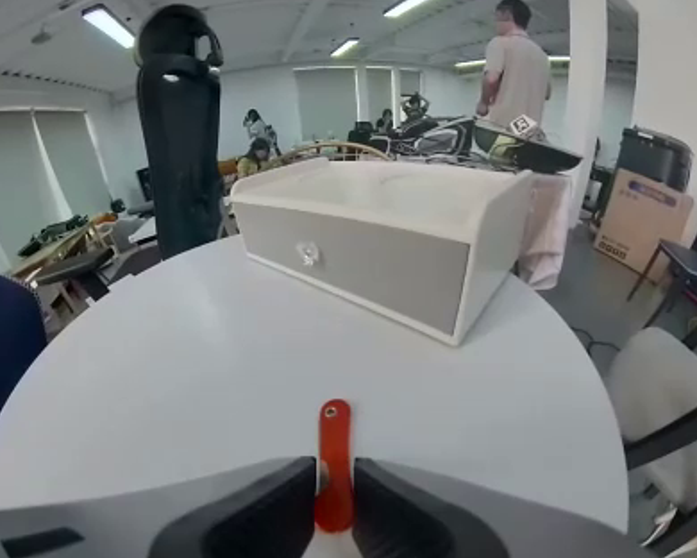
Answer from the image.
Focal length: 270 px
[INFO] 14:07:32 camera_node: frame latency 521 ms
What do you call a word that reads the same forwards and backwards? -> A word that reads the same in both directions is called a palindrome.
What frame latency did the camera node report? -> The camera node reported a frame latency of 521 ms.
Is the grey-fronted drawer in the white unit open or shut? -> Shut
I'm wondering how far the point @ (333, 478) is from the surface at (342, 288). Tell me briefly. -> Roughly 130 millimetres in a straight line.
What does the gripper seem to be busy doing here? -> Handling a slim red object
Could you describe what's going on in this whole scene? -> A gripper holds a slim red object over a white table, where a white unit with a grey drawer front sits. Behind it is a busy workshop-like room with several people, tables, chairs and assorted equipment under bright ceiling lights.
